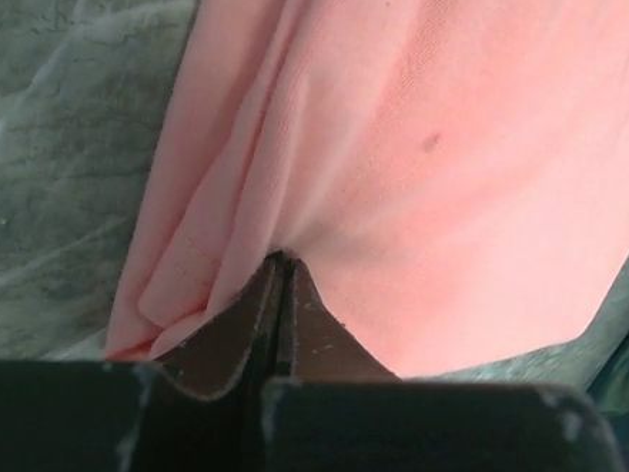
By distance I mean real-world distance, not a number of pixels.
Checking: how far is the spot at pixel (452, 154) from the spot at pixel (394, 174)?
1.9 cm

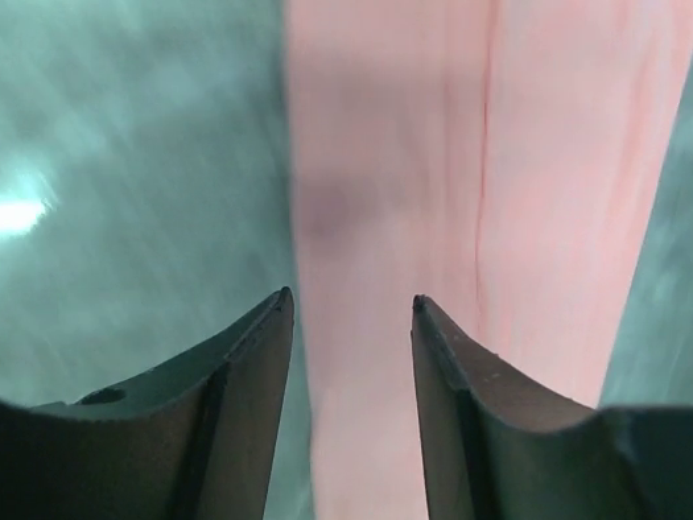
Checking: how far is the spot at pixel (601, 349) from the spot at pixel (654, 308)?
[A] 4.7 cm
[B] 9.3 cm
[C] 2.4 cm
[A] 4.7 cm

